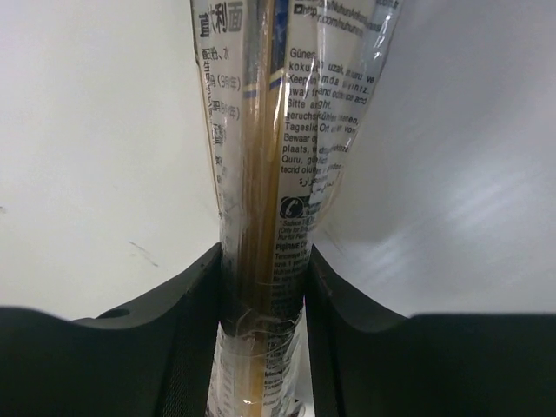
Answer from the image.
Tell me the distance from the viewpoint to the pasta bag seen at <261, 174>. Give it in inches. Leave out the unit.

3.8

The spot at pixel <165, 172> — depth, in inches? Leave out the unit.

6.5

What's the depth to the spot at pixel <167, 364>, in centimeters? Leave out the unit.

6.4

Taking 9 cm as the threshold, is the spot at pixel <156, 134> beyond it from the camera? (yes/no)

Yes.

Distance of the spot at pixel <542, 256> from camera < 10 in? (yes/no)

Yes.

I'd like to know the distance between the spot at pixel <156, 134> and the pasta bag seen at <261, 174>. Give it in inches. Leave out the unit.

3.3

